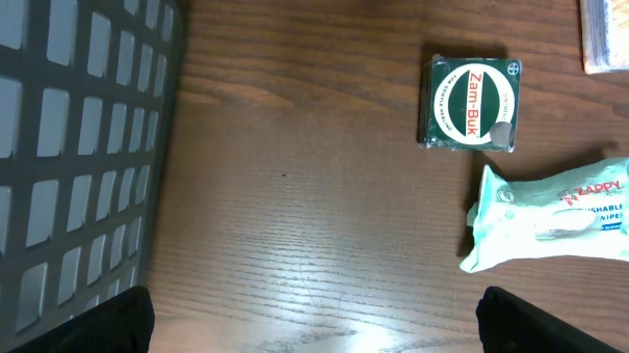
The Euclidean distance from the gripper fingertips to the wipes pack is 21.5 centimeters.
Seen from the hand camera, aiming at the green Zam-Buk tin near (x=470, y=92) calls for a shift up.
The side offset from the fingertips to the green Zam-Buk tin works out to 11.0 centimeters to the right.
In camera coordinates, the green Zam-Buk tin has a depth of 23.1 centimeters.
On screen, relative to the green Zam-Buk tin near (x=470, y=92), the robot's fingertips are lower.
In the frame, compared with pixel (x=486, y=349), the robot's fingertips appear higher.
